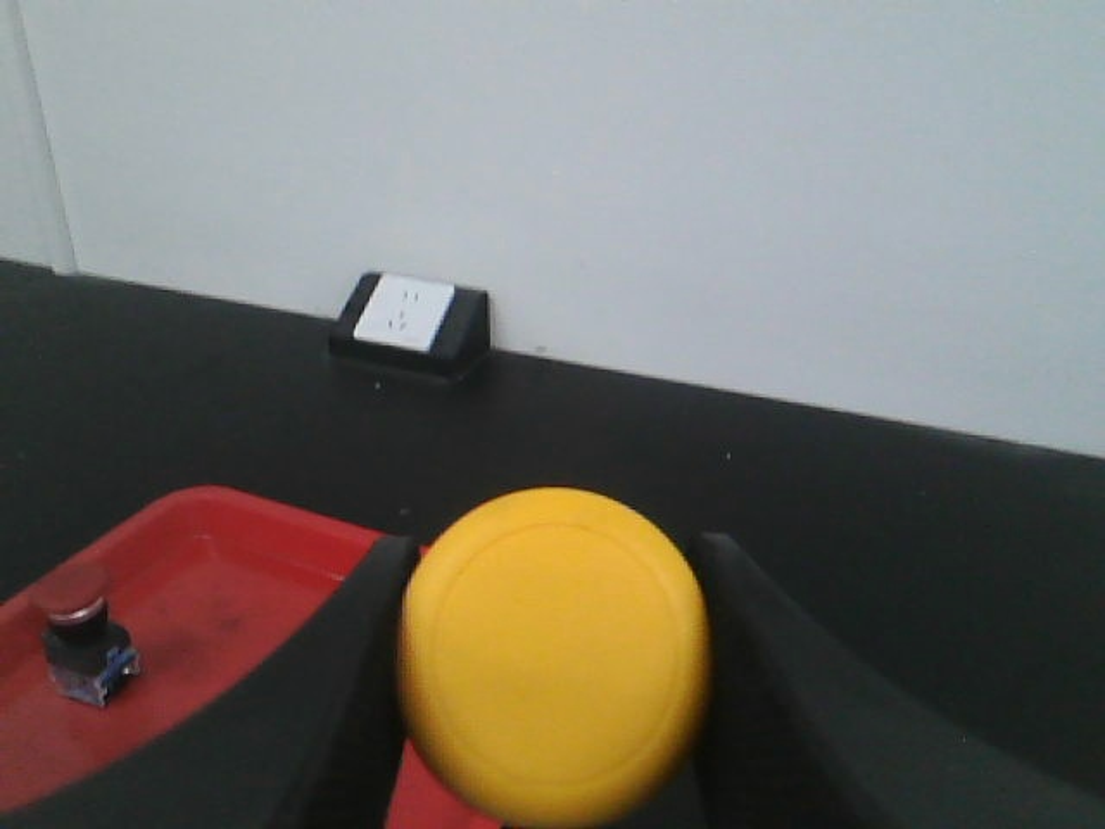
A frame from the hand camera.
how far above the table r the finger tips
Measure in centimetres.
around 31.4 cm
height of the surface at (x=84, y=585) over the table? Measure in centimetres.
around 8.2 cm
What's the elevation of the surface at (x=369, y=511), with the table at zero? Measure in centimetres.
around 0.0 cm
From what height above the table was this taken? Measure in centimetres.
around 39.6 cm
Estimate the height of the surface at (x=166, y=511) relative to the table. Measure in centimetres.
around 3.3 cm
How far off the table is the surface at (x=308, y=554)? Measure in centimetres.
around 1.6 cm
